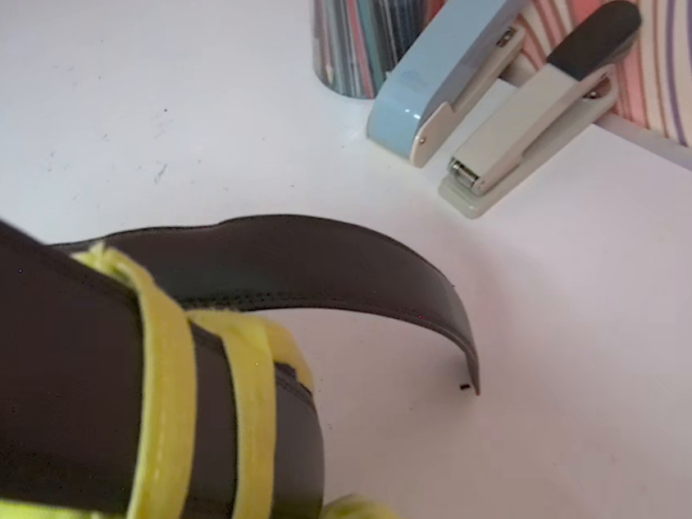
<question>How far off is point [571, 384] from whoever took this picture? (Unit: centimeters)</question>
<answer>31.2 centimeters</answer>
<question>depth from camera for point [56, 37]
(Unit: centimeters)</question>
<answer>47.0 centimeters</answer>
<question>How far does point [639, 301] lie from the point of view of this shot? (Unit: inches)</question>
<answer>13.3 inches</answer>
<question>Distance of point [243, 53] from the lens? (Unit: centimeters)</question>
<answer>45.5 centimeters</answer>
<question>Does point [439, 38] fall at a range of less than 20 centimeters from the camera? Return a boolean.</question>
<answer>false</answer>
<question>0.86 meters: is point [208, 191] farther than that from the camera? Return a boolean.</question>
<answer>false</answer>
